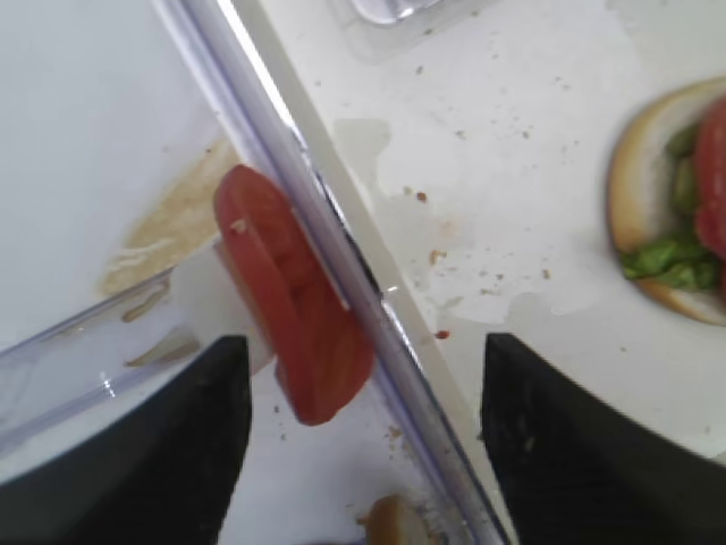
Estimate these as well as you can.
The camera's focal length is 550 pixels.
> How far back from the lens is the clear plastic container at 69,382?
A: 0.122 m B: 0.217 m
B: 0.217 m
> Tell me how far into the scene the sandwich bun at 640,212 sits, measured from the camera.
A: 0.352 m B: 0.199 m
B: 0.199 m
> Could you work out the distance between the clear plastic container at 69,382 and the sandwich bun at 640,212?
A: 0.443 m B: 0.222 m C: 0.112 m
B: 0.222 m
